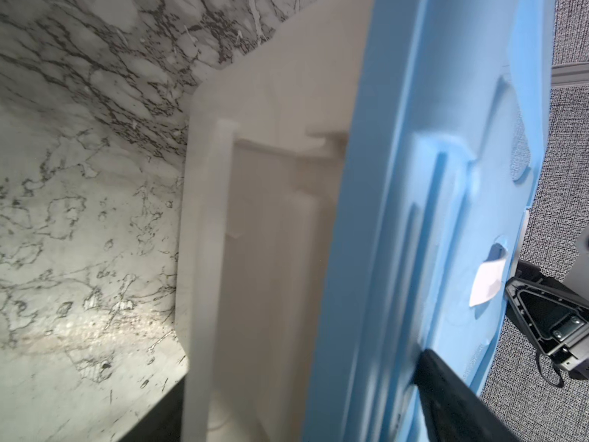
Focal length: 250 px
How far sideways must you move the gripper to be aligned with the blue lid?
3.3 cm right.
